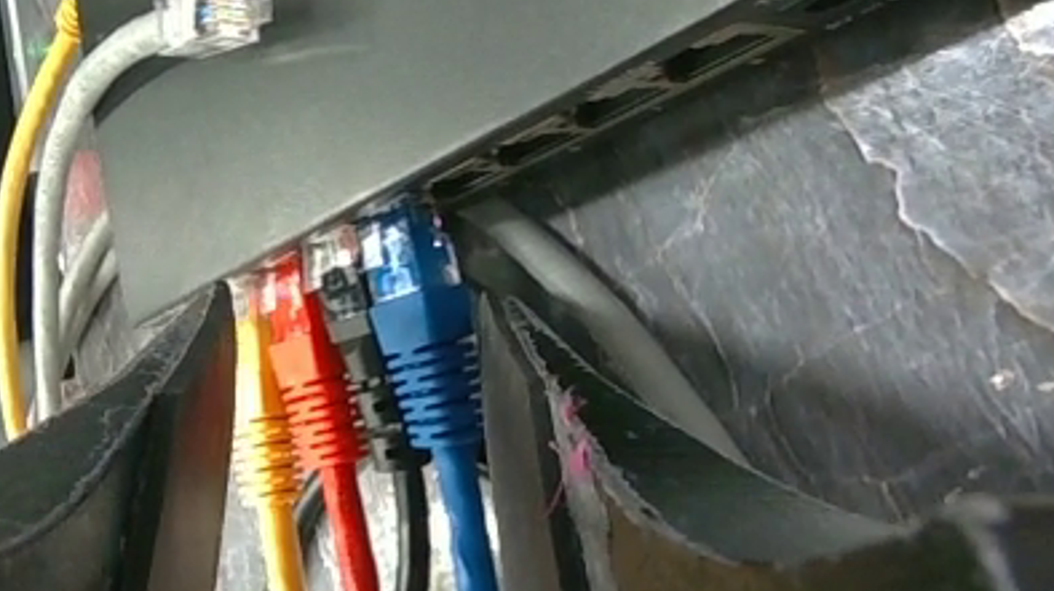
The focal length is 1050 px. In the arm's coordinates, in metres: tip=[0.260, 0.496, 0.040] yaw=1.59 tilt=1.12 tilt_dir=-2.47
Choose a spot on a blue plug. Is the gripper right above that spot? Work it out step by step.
Blue plug: pixel (421, 332)
Going straight down, the gripper lands at: (407, 311)
Error right in the picture ≈ 0.002 m
Error up in the picture ≈ -0.003 m
Picture right, in the arm's axes = (cos(yaw), sin(yaw)) = (cos(1.59), sin(1.59)) = (-0.019, 1.000)
Picture up, in the arm's axes = (-sin(yaw), cos(yaw)) = (-1.000, -0.019)
Move = error right × picture right + error up × picture up = 0.002 × (-0.019, 1.000) + (-0.003) × (-1.000, -0.019) = (0.003, 0.002) m
Target = tip + move = (0.260, 0.496) + (0.003, 0.002) = (0.263, 0.498) m
Distance to move = √(0.003² + 0.002²) = 0.004 m
Lined up (within 0.02 m)? 0.004 < 0.02, so yes
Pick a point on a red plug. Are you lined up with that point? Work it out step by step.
Red plug: pixel (303, 381)
Going straight down, the gripper lands at: (407, 311)
Error right in the picture ≈ -0.023 m
Error up in the picture ≈ -0.015 m
Picture right, in the arm's axes = (cos(yaw), sin(yaw)) = (cos(1.59), sin(1.59)) = (-0.019, 1.000)
Picture up, in the arm's axes = (-sin(yaw), cos(yaw)) = (-1.000, -0.019)
Move = error right × picture right + error up × picture up = -0.023 × (-0.019, 1.000) + (-0.015) × (-1.000, -0.019) = (0.015, -0.023) m
Target = tip + move = (0.260, 0.496) + (0.015, -0.023) = (0.275, 0.473) m
Distance to move = √(0.015² + (-0.023)²) = 0.027 m
Lined up (within 0.02 m)? 0.027 ≥ 0.02, so no
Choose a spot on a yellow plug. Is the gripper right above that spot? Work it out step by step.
Yellow plug: pixel (255, 423)
Going straight down, the gripper lands at: (407, 311)
Error right in the picture ≈ -0.031 m
Error up in the picture ≈ -0.023 m
Picture right, in the arm's axes = (cos(yaw), sin(yaw)) = (cos(1.59), sin(1.59)) = (-0.019, 1.000)
Picture up, in the arm's axes = (-sin(yaw), cos(yaw)) = (-1.000, -0.019)
Move = error right × picture right + error up × picture up = -0.031 × (-0.019, 1.000) + (-0.023) × (-1.000, -0.019) = (0.024, -0.031) m
Target = tip + move = (0.260, 0.496) + (0.024, -0.031) = (0.284, 0.465) m
Distance to move = √(0.024² + (-0.031)²) = 0.039 m
Lined up (within 0.02 m)? 0.039 ≥ 0.02, so no
